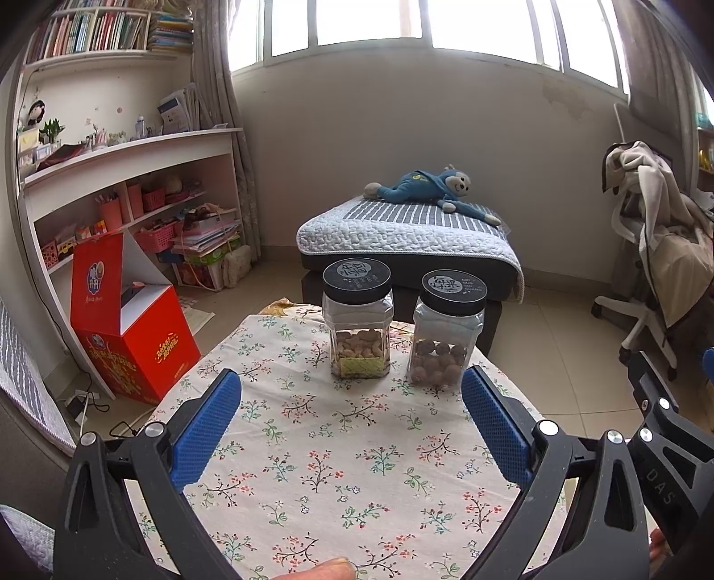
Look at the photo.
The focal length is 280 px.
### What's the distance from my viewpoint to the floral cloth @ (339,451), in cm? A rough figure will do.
From where the picture was taken, the floral cloth @ (339,451) is about 31 centimeters away.

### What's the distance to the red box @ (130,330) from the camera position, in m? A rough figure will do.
From the lens, the red box @ (130,330) is about 0.51 meters away.

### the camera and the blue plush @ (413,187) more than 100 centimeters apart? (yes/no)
no

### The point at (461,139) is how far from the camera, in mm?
The camera is separated from the point at (461,139) by 931 millimeters.

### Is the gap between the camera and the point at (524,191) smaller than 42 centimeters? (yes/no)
no

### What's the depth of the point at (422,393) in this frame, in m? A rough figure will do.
From the viewpoint of this photo, the point at (422,393) is 0.38 meters away.

